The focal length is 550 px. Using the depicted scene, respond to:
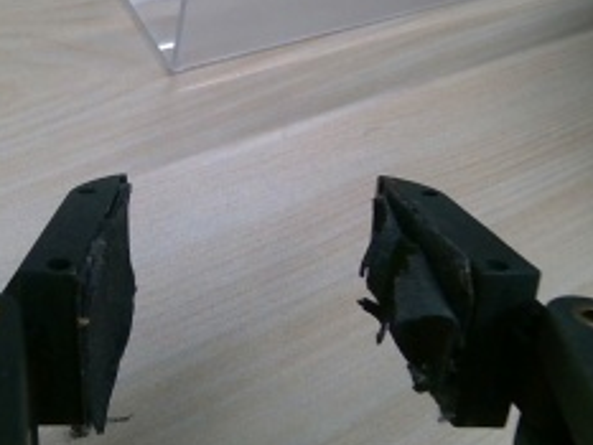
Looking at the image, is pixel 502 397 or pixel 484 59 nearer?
pixel 502 397

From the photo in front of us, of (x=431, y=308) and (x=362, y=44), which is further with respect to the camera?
(x=362, y=44)

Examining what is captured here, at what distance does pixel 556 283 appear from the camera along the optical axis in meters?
0.187

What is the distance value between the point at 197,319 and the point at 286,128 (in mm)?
75

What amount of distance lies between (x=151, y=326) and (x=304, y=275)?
4.6 cm

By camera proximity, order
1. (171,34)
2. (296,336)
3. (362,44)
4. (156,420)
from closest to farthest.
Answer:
(156,420) < (296,336) < (171,34) < (362,44)

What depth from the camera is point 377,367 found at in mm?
154

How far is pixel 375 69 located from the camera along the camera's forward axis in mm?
216

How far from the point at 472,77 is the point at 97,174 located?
0.152 metres

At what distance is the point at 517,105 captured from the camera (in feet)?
0.746

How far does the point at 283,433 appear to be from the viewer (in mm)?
138

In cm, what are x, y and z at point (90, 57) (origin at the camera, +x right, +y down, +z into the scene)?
(-7.1, -5.7, 17.8)

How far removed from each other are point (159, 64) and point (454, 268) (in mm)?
138

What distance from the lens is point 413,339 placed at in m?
0.086

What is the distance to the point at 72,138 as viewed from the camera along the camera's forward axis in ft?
0.527

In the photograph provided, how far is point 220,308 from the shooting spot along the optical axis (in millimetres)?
148

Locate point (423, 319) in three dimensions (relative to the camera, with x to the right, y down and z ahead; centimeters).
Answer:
(1.8, 1.4, 8.3)

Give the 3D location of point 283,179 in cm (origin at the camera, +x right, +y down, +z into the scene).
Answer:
(-0.5, -1.4, 17.7)

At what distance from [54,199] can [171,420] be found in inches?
2.70

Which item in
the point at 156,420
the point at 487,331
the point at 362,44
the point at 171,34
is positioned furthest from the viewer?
the point at 362,44

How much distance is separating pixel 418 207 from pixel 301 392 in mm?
69

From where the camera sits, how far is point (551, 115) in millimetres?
230

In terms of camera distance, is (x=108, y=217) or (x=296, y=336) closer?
(x=108, y=217)
